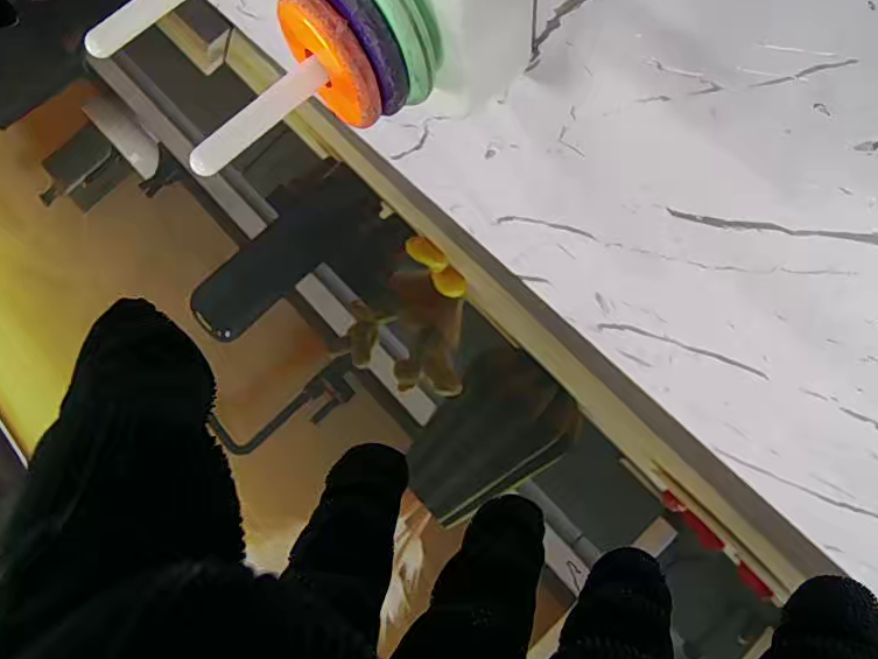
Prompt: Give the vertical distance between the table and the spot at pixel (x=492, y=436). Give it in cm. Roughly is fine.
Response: The spot at pixel (x=492, y=436) is 6cm above the table.

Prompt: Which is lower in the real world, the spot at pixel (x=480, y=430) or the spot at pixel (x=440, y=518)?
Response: The one that's lower is the spot at pixel (x=480, y=430).

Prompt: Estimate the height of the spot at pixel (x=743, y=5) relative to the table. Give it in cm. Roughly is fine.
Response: Relative to the table, the height of the spot at pixel (x=743, y=5) is 0cm.

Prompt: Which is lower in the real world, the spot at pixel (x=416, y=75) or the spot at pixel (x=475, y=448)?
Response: Of the spot at pixel (x=416, y=75) and the spot at pixel (x=475, y=448), the spot at pixel (x=416, y=75) is lower.

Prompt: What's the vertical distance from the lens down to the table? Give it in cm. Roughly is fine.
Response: The lens's height over the table is 13cm.

